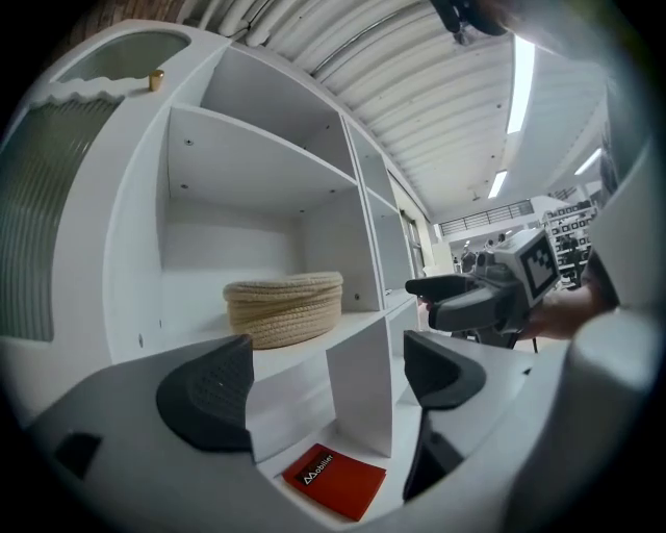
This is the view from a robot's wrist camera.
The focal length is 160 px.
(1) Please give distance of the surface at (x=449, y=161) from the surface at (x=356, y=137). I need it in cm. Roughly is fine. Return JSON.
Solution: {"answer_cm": 261}
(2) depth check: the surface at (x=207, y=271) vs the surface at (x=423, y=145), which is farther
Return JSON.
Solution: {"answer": "surface at (x=423, y=145)"}
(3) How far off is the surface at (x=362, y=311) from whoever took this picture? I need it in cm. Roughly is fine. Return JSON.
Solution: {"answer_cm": 35}
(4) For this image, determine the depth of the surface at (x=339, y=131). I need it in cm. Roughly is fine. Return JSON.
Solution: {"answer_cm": 40}
